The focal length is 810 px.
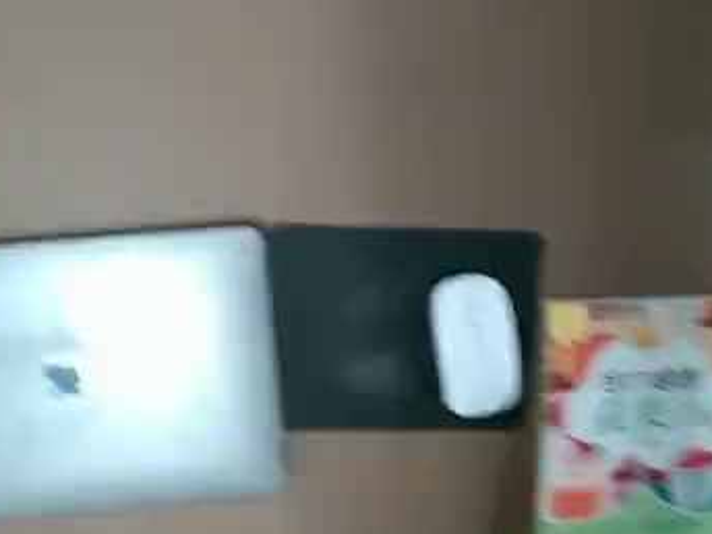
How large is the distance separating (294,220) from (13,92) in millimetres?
208

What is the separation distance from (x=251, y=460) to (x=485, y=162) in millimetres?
289

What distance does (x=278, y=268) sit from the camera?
59.3 centimetres

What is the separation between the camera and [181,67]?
0.56 metres

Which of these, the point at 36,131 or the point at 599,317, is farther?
the point at 599,317

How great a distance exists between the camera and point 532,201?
602 mm

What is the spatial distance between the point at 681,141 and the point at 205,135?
0.35 m

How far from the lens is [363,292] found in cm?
60.4

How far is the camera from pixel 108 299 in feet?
1.90

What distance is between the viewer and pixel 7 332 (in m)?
0.58

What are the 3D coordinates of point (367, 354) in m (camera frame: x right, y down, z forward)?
(0.009, 0.068, 0.616)

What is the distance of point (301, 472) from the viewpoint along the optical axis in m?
0.64

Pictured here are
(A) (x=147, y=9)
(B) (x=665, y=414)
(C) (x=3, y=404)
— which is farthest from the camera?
(B) (x=665, y=414)

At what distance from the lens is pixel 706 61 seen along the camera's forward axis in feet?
1.93

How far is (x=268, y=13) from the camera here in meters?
0.55

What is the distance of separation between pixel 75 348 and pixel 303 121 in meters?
0.23

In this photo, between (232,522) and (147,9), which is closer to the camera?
(147,9)

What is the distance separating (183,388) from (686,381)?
394 mm

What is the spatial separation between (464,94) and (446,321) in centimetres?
16.6

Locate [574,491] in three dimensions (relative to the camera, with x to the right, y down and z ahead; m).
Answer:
(0.177, 0.182, 0.637)

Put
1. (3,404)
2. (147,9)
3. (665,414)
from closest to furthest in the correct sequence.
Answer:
(147,9)
(3,404)
(665,414)

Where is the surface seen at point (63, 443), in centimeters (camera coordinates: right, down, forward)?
(-22.0, 13.3, 60.2)

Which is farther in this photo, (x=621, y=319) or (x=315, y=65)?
(x=621, y=319)
